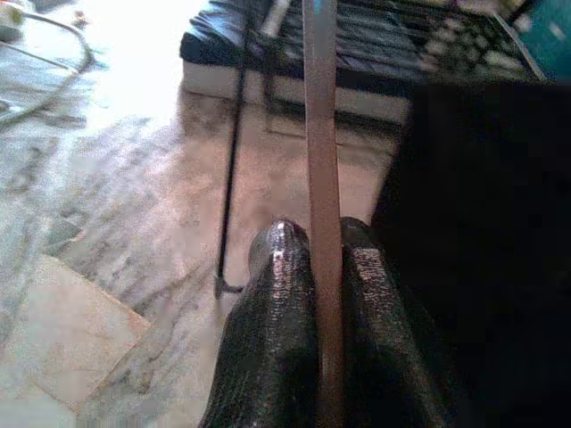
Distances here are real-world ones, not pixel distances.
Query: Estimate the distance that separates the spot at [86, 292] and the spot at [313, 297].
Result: 87.9 cm
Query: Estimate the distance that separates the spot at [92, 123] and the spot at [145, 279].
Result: 61.5 cm
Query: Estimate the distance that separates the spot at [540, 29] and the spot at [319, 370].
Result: 110.4 cm
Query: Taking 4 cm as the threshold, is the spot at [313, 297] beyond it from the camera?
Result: yes
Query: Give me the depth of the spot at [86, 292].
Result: 80.2 cm
